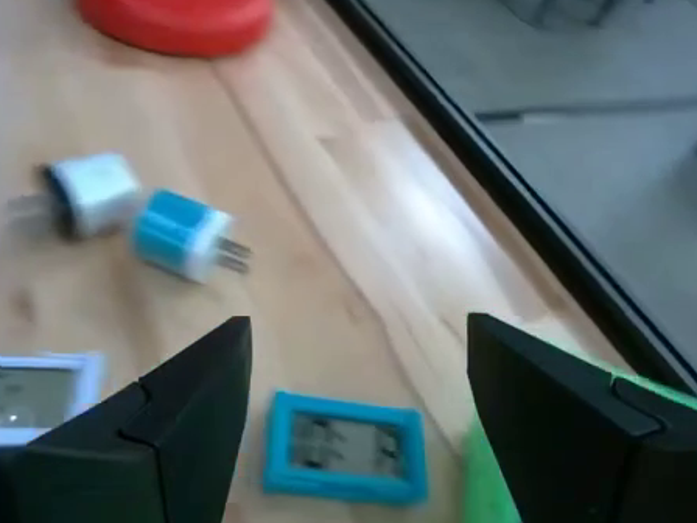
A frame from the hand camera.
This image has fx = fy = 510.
Can you measure the point at x=224, y=109 to the point at x=13, y=111 in centimetres? Return JSON.
Answer: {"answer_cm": 11.8}
Please tell me the depth of the point at x=427, y=126 as seen from the camera. I need it in centimetres. Return JSON.
Answer: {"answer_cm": 37.6}
Which object has the greater depth, the point at x=91, y=112 or the point at x=528, y=489? Return JSON.
Answer: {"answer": "point at x=91, y=112"}
Please give distance of the point at x=91, y=112 from the point at x=311, y=204. I need it in centimetres. Return JSON.
Answer: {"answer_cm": 13.8}
Judging from the image, how far is the point at x=528, y=489 from the point at x=427, y=126 in centimetres? Return JSON.
Answer: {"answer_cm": 32.3}
Which is the closer of the two, the point at x=254, y=285 or the point at x=311, y=204? Return JSON.
Answer: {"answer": "point at x=254, y=285"}
What distance is the point at x=13, y=111 from the camera at in centimetres? Return JSON.
Answer: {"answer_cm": 26.4}
Looking at this photo, what's the depth of the point at x=224, y=109 in centimetres? Return JSON.
Answer: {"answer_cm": 31.9}
